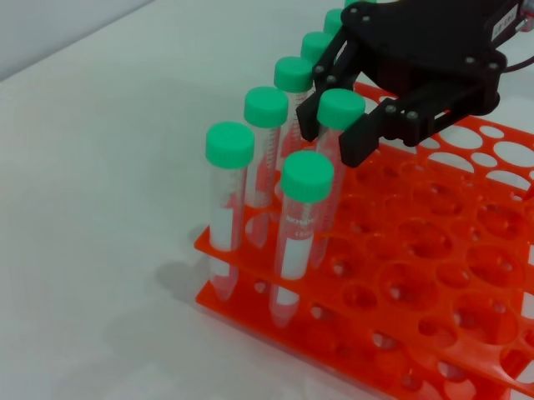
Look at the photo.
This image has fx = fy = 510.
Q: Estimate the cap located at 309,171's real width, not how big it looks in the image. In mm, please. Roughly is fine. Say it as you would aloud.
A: Twenty millimetres.
